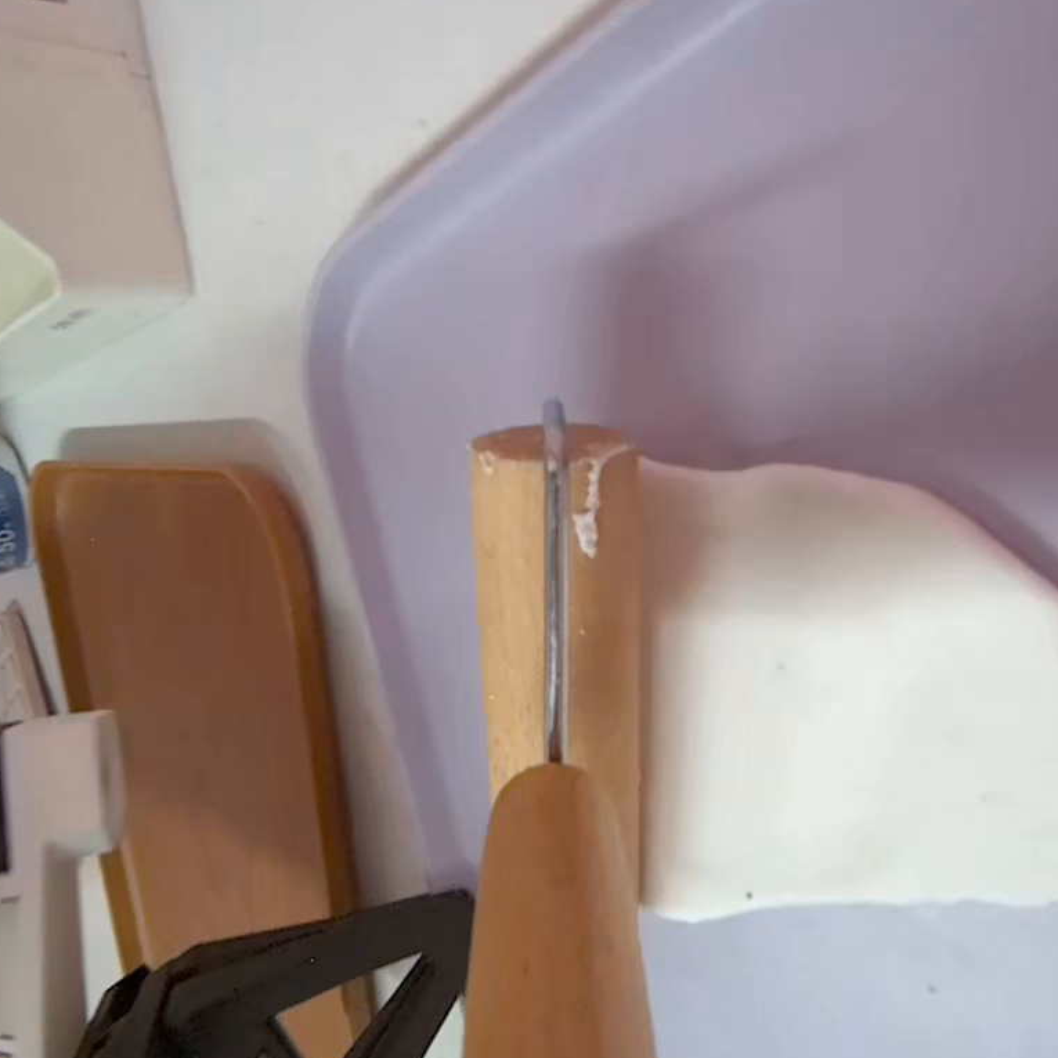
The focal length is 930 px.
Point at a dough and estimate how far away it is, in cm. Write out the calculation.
Location: (902, 737)
Edge pixels: (907, 487), (907, 902)
Size in pixels = 902 - 487 = 415 px
Actual size ≈ 7.3 cm
Depth = focal length × actual size / size in pixels = 930 × 7.3 / 415 = 16.4 cm
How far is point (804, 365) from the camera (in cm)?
16.8
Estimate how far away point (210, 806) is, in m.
0.385
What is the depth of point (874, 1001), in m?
0.186
